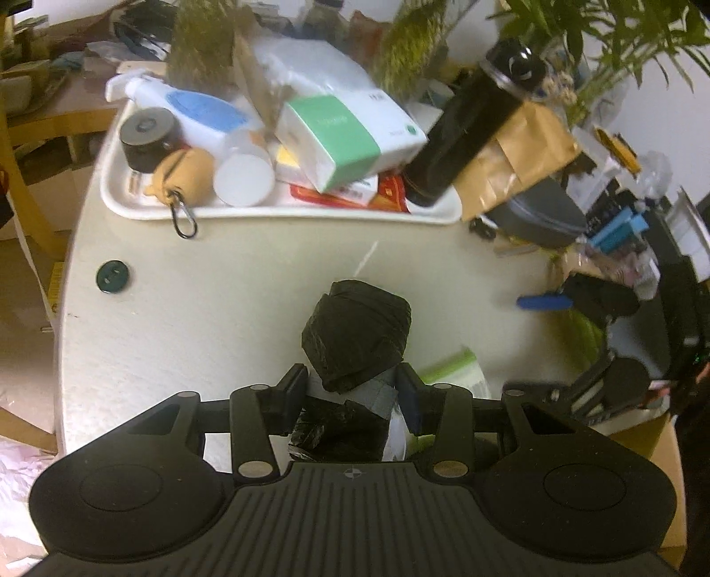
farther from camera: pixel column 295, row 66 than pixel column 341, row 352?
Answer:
yes
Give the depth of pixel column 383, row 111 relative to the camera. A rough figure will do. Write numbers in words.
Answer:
three hundred eight millimetres
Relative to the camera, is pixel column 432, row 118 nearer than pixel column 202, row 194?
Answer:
no
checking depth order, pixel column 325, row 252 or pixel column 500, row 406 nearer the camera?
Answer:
pixel column 500, row 406
